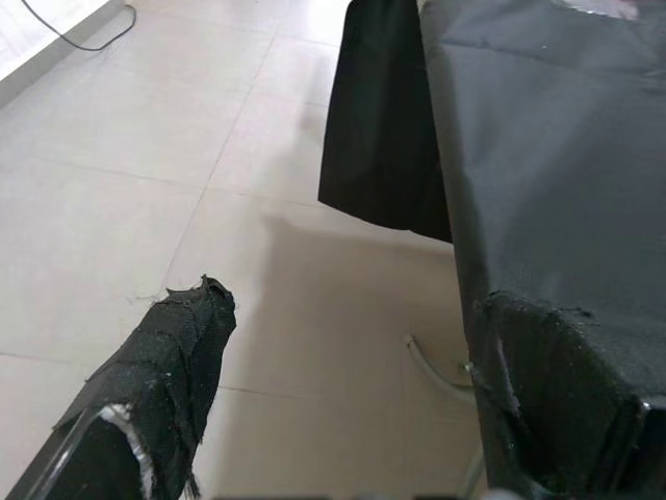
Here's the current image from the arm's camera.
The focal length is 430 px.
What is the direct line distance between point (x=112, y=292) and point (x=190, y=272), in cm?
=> 15.5 cm
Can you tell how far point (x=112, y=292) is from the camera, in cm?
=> 85.4 cm
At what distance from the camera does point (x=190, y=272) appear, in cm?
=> 91.2 cm
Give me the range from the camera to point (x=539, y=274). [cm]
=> 17.5 cm
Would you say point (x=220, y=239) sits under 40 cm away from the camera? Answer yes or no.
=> no
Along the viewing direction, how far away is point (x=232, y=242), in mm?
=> 983 mm
